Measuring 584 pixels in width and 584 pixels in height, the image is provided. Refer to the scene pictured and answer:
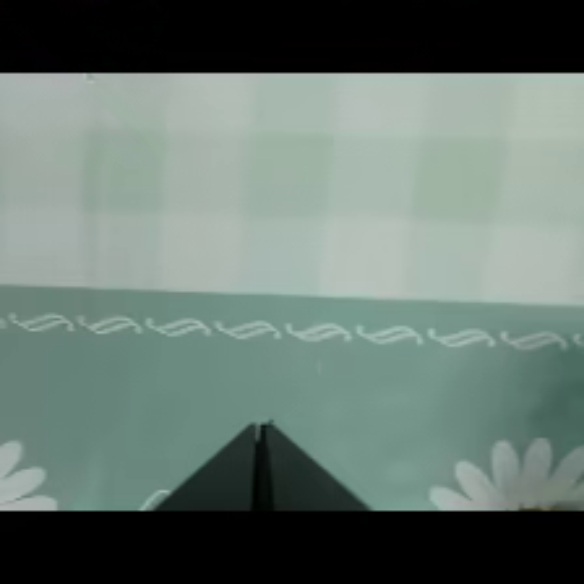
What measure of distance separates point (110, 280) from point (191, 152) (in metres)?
0.081

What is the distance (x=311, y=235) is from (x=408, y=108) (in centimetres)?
7.8

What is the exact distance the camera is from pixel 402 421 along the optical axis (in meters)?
0.335

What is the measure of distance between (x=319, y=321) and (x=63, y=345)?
142mm

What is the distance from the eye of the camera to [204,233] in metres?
0.318

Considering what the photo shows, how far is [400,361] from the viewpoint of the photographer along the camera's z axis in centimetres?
32.7

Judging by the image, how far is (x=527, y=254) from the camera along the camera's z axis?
1.023 ft

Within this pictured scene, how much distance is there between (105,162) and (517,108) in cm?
20.9

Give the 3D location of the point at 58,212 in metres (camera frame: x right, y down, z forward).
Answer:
(-0.104, -0.060, 0.319)

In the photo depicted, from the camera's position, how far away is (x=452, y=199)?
0.307 m

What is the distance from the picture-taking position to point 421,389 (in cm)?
33.1

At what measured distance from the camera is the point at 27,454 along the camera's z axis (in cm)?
34.5

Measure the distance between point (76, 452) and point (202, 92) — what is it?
8.24 inches

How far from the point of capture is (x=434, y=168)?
0.304 m

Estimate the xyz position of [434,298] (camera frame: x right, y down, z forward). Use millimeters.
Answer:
(96, -14, 319)

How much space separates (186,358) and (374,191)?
134 millimetres

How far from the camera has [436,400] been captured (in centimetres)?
33.2

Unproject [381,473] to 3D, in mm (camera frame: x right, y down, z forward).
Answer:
(74, 85, 343)
